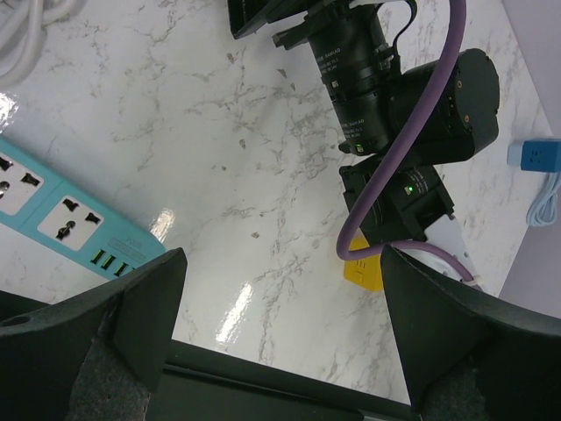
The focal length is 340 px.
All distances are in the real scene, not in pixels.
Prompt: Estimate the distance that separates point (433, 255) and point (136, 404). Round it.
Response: 0.25 metres

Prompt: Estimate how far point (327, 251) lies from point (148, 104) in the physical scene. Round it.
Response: 0.28 metres

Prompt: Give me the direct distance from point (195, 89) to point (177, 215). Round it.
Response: 0.12 metres

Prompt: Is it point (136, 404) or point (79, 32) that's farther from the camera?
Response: point (79, 32)

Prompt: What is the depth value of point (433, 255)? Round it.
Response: 0.29 metres

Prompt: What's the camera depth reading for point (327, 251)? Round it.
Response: 0.47 metres

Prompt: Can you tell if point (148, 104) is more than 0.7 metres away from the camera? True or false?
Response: false

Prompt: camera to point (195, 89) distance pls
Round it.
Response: 0.33 metres

